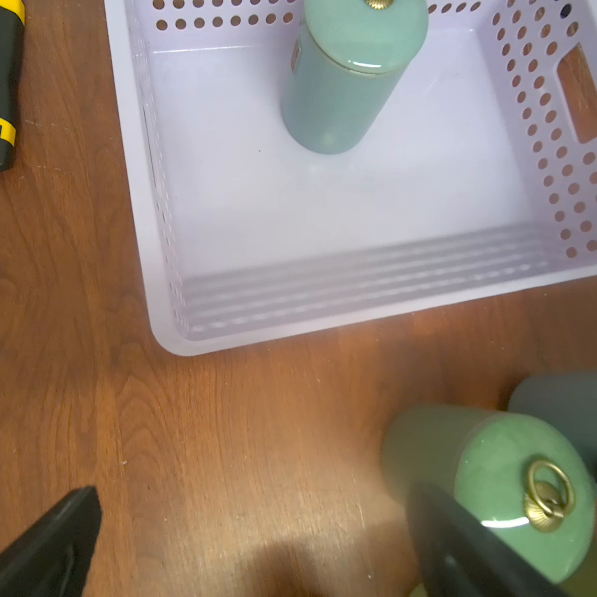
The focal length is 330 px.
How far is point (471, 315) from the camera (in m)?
0.277
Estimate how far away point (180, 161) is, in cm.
26.7
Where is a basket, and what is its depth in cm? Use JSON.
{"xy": [487, 195], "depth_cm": 29.4}
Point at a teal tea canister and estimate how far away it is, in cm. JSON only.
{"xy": [361, 38], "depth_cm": 20.0}
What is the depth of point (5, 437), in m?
0.225
